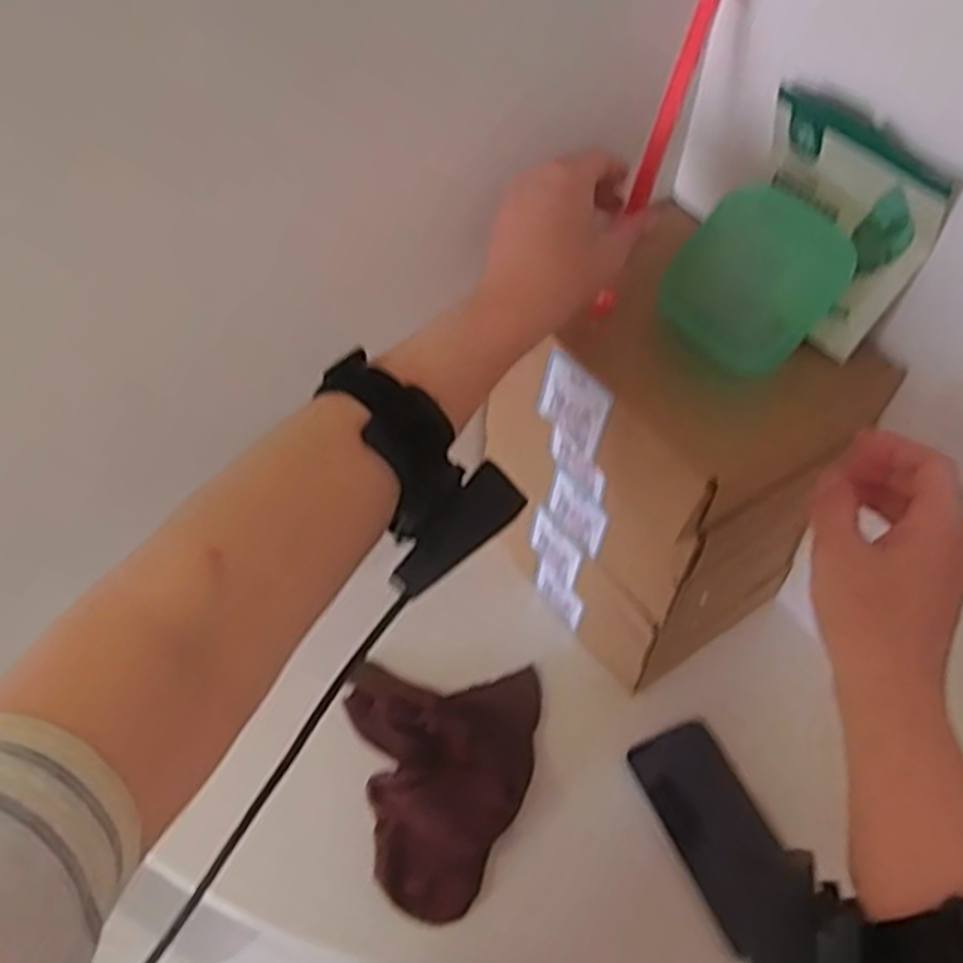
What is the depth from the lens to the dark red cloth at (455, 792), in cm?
58.4
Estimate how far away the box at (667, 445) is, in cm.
58.1
